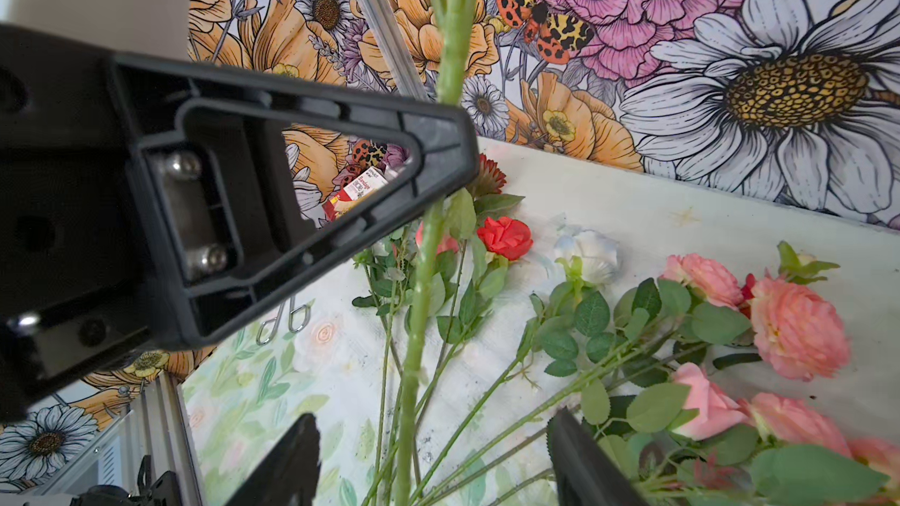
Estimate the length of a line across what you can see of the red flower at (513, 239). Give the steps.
Real size ≈ 7.0 cm
Edge pixels: (483, 226), (530, 247)
Apparent size = √((530 − 483)² + (247 − 226)²) = 51 px
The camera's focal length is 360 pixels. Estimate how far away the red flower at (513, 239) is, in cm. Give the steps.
Distance = focal length × real size ÷ apparent size = 360 × 7.0 ÷ 51 = 49.4 cm
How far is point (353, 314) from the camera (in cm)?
56.3
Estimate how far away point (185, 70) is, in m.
0.08
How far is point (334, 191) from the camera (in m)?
0.76
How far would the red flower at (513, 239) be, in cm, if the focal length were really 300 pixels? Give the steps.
Distance = focal length × real size ÷ apparent size = 300 × 7.0 ÷ 51 = 41.2 cm
